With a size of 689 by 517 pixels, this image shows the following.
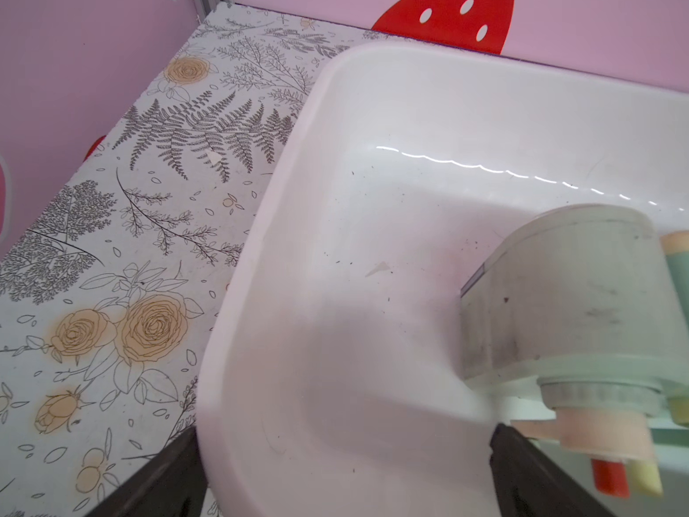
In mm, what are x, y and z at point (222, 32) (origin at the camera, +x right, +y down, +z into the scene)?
(-134, -233, 337)

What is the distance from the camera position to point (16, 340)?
177 millimetres

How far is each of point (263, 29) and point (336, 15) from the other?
0.09m

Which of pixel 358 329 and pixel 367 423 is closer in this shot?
pixel 367 423

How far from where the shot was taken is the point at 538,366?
0.10 m

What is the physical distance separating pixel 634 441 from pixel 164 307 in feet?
0.74

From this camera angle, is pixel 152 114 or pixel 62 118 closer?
pixel 62 118

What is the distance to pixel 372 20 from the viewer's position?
38.1 cm

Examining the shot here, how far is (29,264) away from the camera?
203 millimetres

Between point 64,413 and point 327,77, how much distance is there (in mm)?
224

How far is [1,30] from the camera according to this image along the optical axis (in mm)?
196

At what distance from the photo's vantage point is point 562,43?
1.129 ft

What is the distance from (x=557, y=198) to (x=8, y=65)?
38.4 cm

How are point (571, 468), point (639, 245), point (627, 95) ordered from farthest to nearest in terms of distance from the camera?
point (627, 95) > point (571, 468) > point (639, 245)

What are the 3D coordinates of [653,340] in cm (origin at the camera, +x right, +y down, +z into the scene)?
(9.6, 2.4, 8.8)

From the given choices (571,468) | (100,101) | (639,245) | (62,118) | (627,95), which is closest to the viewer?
(639,245)

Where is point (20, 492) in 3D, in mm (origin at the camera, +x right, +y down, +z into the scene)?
(-156, 106, 143)

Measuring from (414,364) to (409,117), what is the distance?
0.519 ft

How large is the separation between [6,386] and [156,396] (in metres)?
0.08

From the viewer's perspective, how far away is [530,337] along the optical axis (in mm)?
104

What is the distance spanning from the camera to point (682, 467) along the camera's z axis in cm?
14.4

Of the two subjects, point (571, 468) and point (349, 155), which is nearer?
point (571, 468)

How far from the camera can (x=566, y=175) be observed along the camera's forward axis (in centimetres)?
21.7
